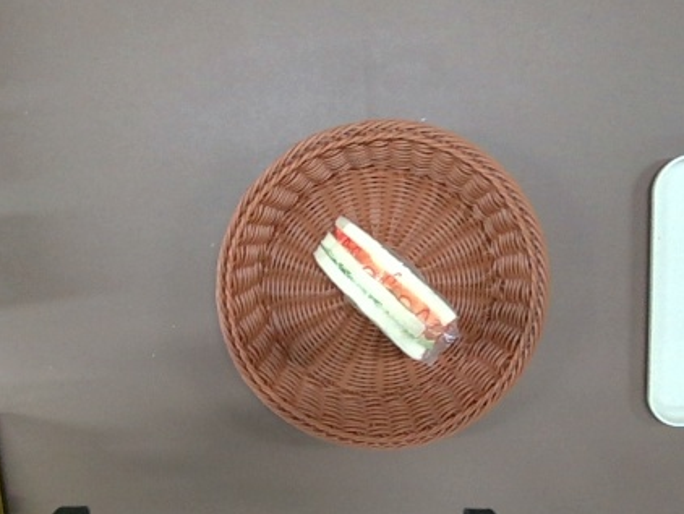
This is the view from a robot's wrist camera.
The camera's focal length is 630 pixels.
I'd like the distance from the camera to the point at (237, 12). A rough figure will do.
58cm
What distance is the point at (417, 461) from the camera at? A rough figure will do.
63cm
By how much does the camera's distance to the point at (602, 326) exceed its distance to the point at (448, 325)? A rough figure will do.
13cm
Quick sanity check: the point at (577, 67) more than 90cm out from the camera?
No
